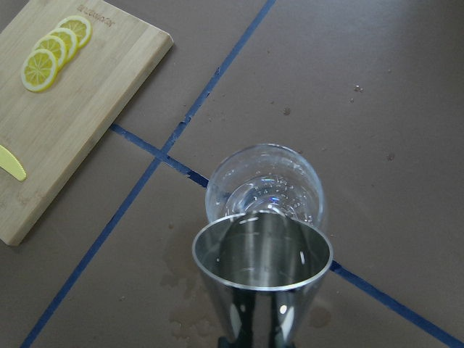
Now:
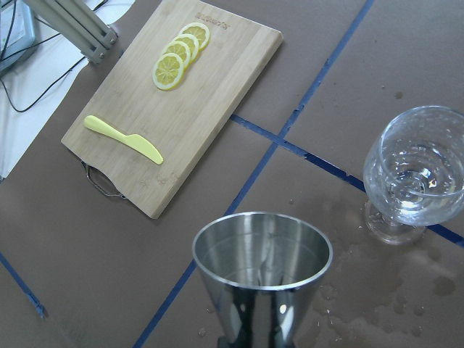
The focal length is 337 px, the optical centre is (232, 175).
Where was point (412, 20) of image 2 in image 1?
[304, 32]
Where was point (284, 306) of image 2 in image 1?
moved
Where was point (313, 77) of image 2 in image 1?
[202, 87]
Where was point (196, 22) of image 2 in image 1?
[77, 16]
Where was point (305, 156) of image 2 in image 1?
[188, 174]
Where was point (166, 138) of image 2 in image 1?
[32, 149]
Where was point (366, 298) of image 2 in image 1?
hidden
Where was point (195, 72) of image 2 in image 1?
[71, 72]
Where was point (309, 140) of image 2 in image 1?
[193, 156]
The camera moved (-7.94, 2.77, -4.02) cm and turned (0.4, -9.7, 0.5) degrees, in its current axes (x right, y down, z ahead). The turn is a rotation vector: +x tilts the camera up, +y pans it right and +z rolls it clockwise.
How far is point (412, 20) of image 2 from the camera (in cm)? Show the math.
Same point in image 1: (304, 32)
Lens distortion: small
Corrected for the turn = (304, 32) rotated by (-0.4, 9.7, -0.5) degrees = (365, 26)
Disparity in x = 365 − 412 = -47 px
Pixels from centre = 365 − 232 = 133 px
Depth = (focal length × move right − pixels from centre × move ahead) / disparity = (337 × (-7.94) − 133 × (-4.02)) / (-47) = (-2675.78 − (-534.66)) / (-47) = -2141.12 / (-47) = 45.6 cm
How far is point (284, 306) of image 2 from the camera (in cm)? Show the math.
Same point in image 1: it moved, so can't triangulate
Depth by eye ≈ 17.6 cm
